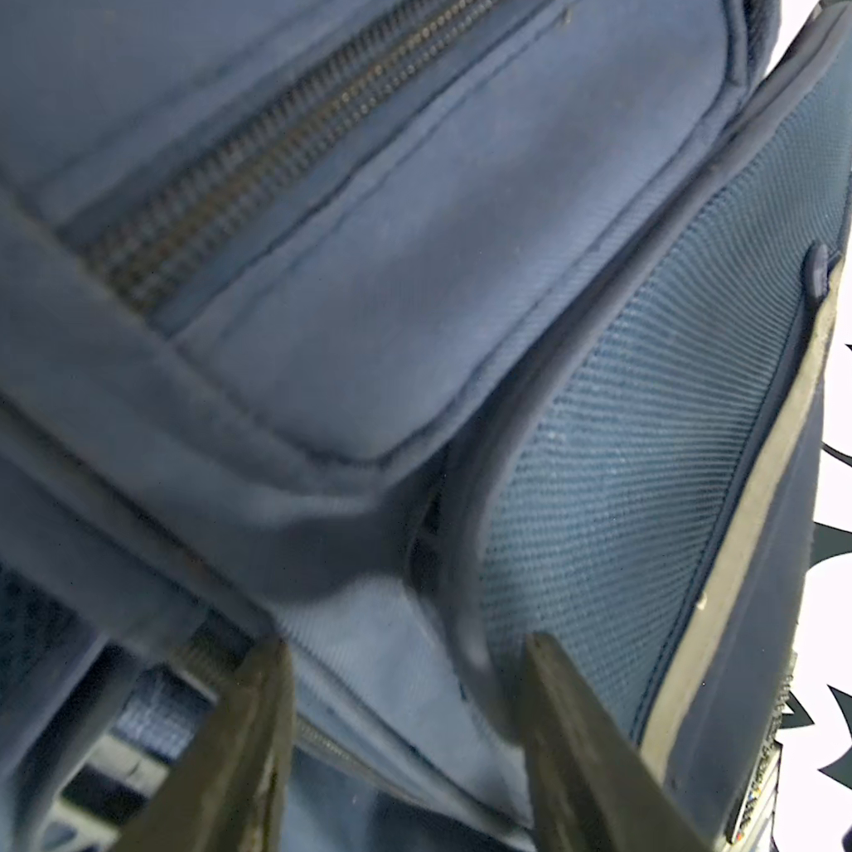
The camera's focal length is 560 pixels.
How far must I translate sideways so my jaws align with the closed dark zip seen at column 318, row 127 (centimeters)?
Answer:
left: 0.9 centimeters
In the end effector's frame, what's the up/down move from the current aim to the closed dark zip seen at column 318, row 127?
A: up: 8.1 centimeters
B: down: 8.1 centimeters
Answer:
A
The closed dark zip seen at column 318, row 127: still ahead of the fingertips after they advance 2 centimeters in the direction they face?
A: Yes
B: No
Answer:
B
